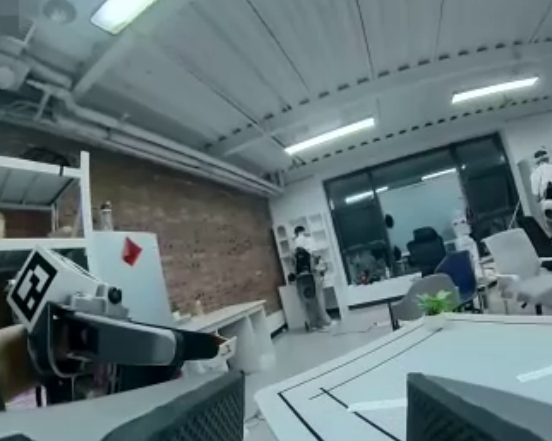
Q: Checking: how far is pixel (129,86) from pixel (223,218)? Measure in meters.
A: 2.153
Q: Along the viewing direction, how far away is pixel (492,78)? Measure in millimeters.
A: 2684
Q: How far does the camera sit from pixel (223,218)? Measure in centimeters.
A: 388.7
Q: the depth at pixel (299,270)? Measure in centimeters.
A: 392.4
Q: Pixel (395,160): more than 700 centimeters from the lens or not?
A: nope
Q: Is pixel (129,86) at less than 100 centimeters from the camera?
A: nope
